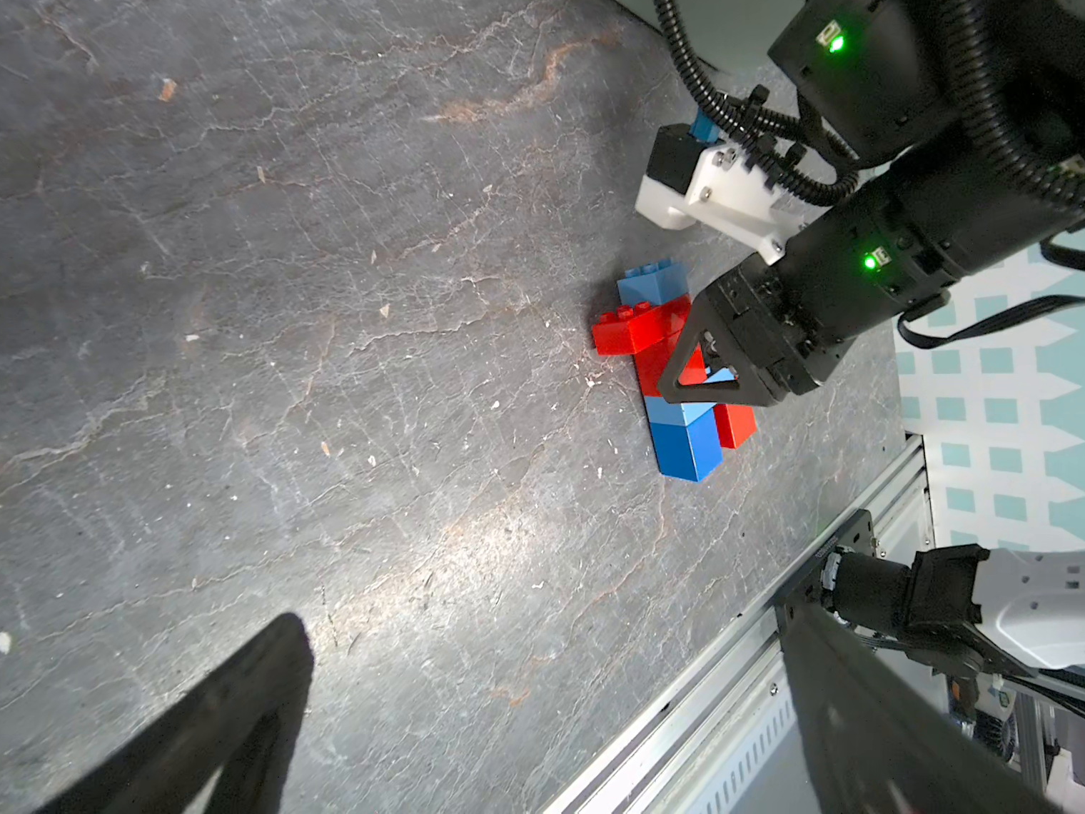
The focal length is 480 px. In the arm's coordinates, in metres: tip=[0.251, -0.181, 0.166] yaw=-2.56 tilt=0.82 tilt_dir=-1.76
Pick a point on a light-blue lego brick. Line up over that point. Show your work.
Light-blue lego brick: pixel (655, 283)
Spot straight below the gripper: (345, 517)
Gap right in the picture ≈ 0.170 m
Gap up in the picture ≈ 0.119 m
Picture right, in the arm's axes = (cos(yaw), sin(yaw)) = (cos(-2.56), sin(-2.56)) = (-0.836, -0.549)
Picture up, in the arm's axes = (-sin(yaw), cos(yaw)) = (0.549, -0.836)
Move = gap right × picture right + gap up × picture up = 0.170 × (-0.836, -0.549) + 0.119 × (0.549, -0.836) = (-0.077, -0.193) m
Target = tip + move = (0.251, -0.181) + (-0.077, -0.193) = (0.174, -0.374) m
Distance to move = √((-0.077)² + (-0.193)²) = 0.208 m
Lined up before moving (within 0.02 m)? 0.208 ≥ 0.02, so no
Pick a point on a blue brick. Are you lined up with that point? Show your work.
Blue brick: pixel (689, 452)
Spot straight below the gripper: (345, 517)
Gap right in the picture ≈ 0.213 m
Gap up in the picture ≈ 0.019 m
Picture right, in the arm's axes = (cos(yaw), sin(yaw)) = (cos(-2.56), sin(-2.56)) = (-0.836, -0.549)
Picture up, in the arm's axes = (-sin(yaw), cos(yaw)) = (0.549, -0.836)
Move = gap right × picture right + gap up × picture up = 0.213 × (-0.836, -0.549) + 0.019 × (0.549, -0.836) = (-0.168, -0.133) m
Target = tip + move = (0.251, -0.181) + (-0.168, -0.133) = (0.083, -0.314) m
Distance to move = √((-0.168)² + (-0.133)²) = 0.214 m
Lined up (within 0.02 m)? 0.214 ≥ 0.02, so no
